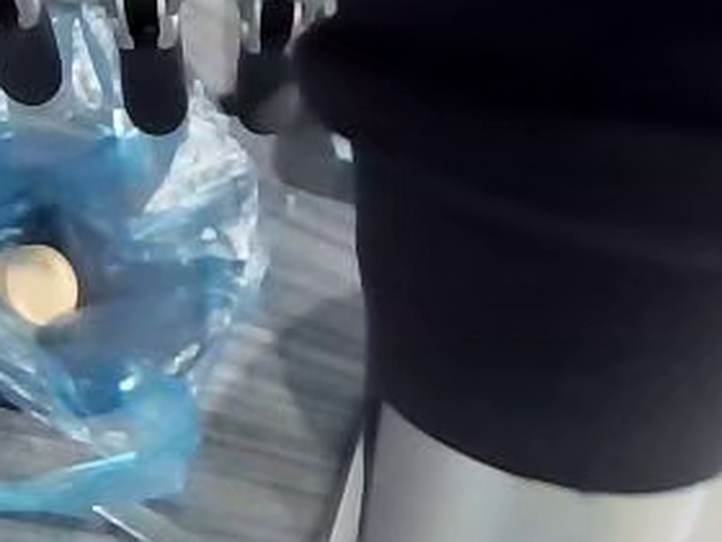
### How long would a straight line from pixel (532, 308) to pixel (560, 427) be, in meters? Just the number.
0.012

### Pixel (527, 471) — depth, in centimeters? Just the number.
7.4

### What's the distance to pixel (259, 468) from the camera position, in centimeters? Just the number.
72.1

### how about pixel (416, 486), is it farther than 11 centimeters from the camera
no

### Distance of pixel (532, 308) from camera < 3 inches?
yes

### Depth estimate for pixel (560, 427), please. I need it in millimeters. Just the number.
71

